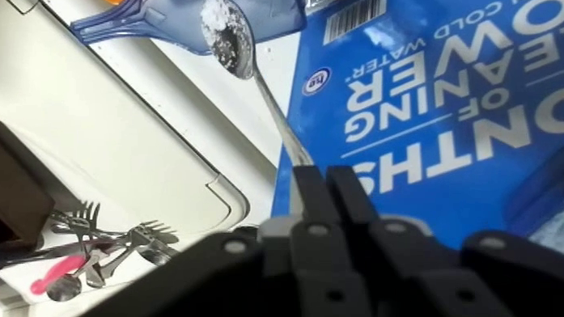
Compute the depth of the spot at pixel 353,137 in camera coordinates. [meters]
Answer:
0.27 metres
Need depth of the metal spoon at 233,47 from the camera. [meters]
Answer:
0.26 metres
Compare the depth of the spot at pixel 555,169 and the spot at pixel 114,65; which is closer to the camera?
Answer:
The spot at pixel 555,169
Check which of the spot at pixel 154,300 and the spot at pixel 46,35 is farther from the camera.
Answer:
The spot at pixel 46,35
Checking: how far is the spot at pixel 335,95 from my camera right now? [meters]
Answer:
0.30 metres
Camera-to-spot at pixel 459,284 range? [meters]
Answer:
0.11 metres
